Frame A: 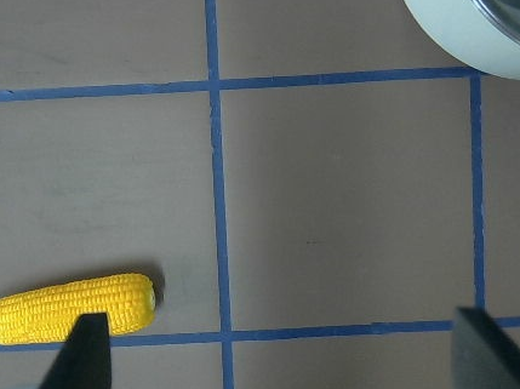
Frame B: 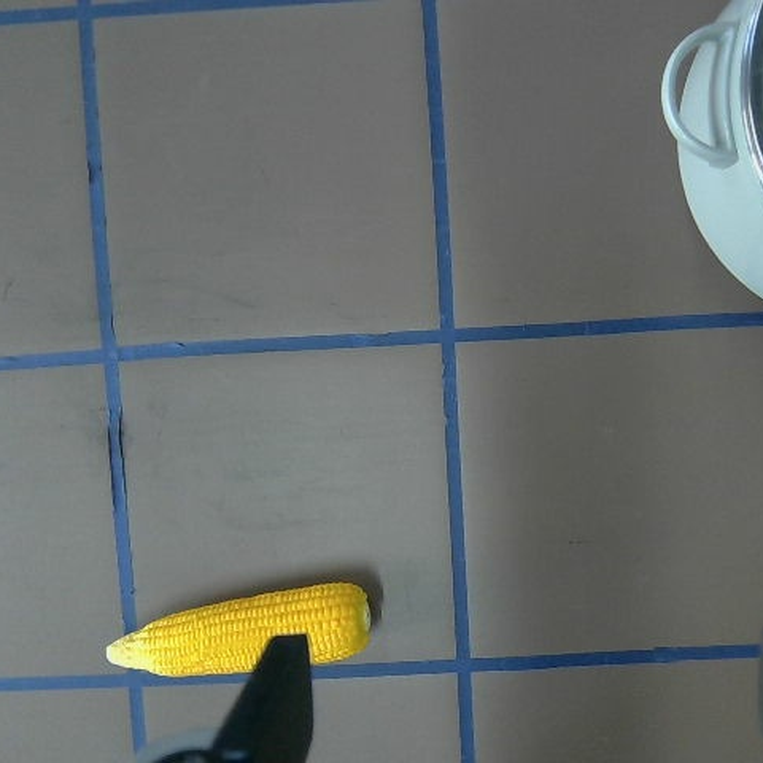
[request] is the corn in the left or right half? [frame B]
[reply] Left
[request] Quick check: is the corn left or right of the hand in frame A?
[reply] Left
